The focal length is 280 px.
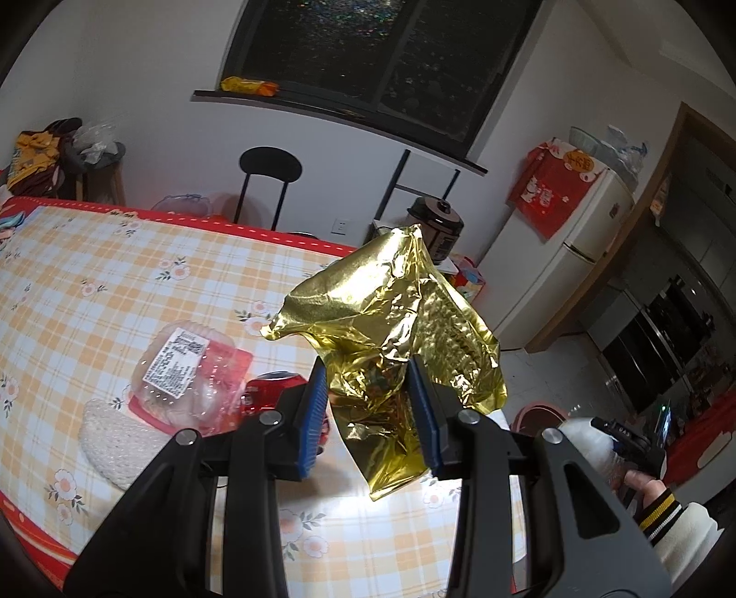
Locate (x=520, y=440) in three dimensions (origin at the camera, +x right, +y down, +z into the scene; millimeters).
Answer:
(46, 44, 68)

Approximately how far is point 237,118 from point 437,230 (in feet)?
3.38

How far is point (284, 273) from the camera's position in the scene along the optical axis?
494mm

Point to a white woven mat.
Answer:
(115,437)

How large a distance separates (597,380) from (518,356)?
127.6 centimetres

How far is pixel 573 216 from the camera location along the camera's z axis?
116.0cm

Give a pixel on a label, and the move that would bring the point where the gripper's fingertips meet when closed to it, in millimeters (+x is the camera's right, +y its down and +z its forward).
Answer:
(184, 373), offset (-194, 48, 115)

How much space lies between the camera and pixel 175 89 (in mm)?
746

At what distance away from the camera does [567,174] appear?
1.17m

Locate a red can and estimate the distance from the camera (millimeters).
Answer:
(272, 391), 277 millimeters

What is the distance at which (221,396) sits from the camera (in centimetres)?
27.3

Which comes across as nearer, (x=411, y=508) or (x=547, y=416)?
(x=411, y=508)

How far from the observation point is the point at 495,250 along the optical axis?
1.70 meters

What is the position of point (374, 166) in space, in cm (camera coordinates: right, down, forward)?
(3.0, -64.4, 132.5)

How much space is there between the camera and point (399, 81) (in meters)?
1.14

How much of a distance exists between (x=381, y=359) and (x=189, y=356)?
0.801 feet

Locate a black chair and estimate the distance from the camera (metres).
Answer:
(271, 163), 0.913 metres

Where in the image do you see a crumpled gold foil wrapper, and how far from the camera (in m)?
(391, 331), 0.131 m

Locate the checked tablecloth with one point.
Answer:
(115, 285)

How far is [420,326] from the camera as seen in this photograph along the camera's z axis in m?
0.14

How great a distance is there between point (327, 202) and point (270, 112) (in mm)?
562

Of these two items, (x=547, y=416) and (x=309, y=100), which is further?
(x=309, y=100)

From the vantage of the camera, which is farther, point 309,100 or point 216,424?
point 309,100
